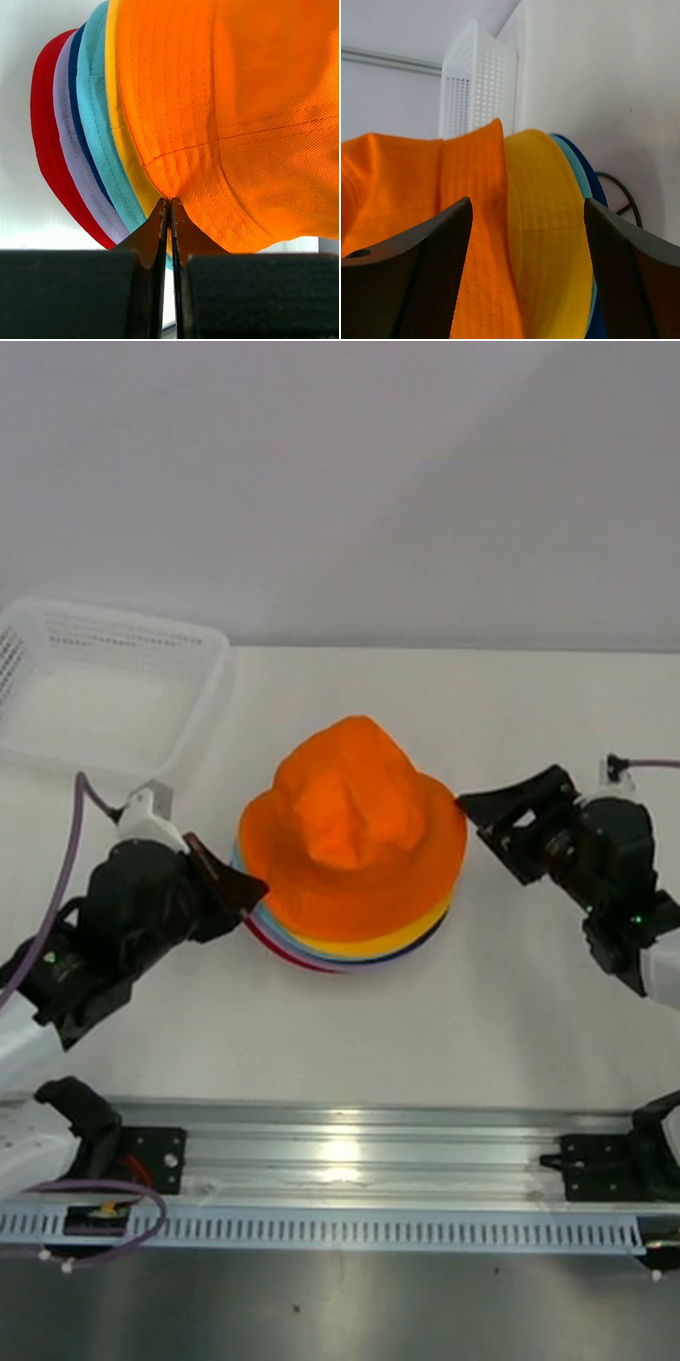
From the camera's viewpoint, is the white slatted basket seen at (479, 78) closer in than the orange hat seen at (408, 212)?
No

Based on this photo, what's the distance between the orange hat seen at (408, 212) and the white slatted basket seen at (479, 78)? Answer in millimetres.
392

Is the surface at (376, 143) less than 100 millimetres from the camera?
No

